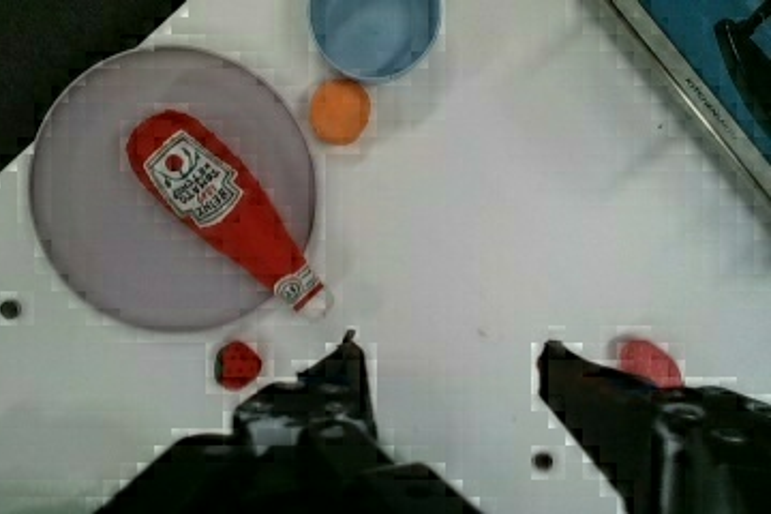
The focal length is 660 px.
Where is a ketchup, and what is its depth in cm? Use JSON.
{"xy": [198, 178], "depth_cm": 54.3}
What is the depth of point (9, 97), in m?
1.279
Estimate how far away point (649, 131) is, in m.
0.610
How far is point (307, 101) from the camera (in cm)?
58.5
